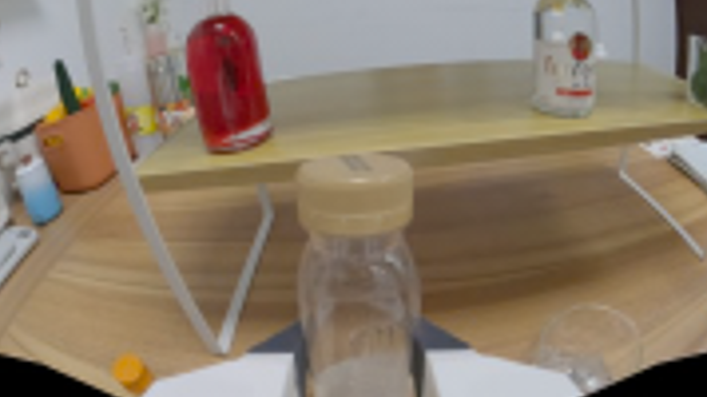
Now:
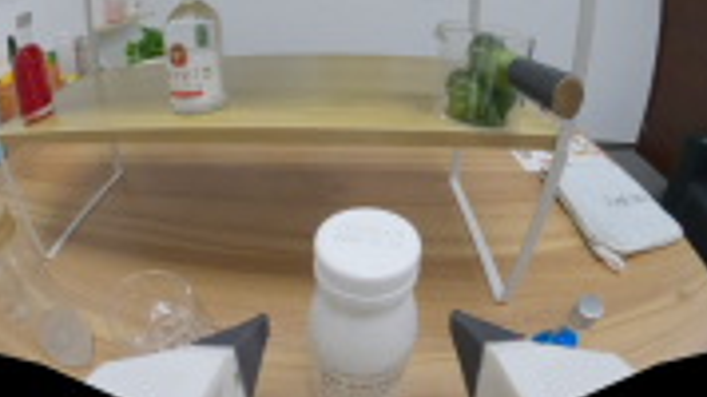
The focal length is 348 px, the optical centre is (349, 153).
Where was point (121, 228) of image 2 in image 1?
hidden
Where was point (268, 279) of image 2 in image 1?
[554, 295]
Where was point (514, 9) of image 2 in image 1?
hidden
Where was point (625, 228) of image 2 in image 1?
out of view
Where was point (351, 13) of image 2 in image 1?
[397, 31]
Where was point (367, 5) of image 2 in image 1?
[412, 22]
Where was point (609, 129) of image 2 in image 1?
hidden
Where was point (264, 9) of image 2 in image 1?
[307, 35]
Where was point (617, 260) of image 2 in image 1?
out of view
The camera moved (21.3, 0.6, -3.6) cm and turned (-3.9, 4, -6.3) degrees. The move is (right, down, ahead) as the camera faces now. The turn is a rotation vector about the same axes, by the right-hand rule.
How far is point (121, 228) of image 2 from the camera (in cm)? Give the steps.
In image 1: hidden, so can't triangulate
Depth by eye ≈ 33.3 cm
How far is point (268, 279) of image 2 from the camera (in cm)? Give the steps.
In image 1: (554, 295)
Lens distortion: too large to triangulate
Depth by eye ≈ 28.9 cm
